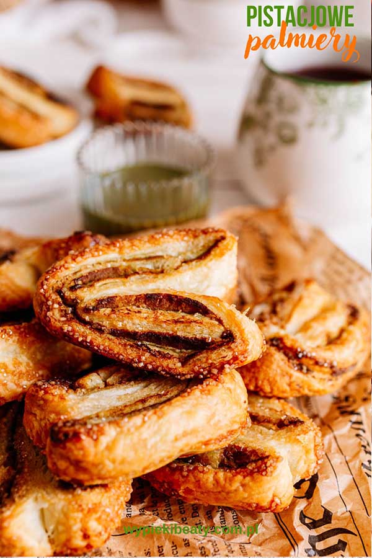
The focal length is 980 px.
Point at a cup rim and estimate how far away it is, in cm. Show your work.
Pixel: (150, 126)
Edges: (82, 144), (215, 154)
Apparent size = √((215 - 82)² + (154 - 144)²) = 133 px
Actual size ≈ 6.7 cm
Depth = focal length · actual size / apparent size = 980 · 6.7 / 133 = 49.4 cm
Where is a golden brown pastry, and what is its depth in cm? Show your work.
Pixel: (147, 303)
Edges: (38, 288), (257, 327)
Apparent size = √((257 - 38)² + (327 - 288)²) = 222 px
Actual size ≈ 7.2 cm
Depth = focal length · actual size / apparent size = 980 · 7.2 / 222 = 31.8 cm
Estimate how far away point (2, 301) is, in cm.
34.7
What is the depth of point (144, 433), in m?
0.292
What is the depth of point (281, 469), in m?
0.315
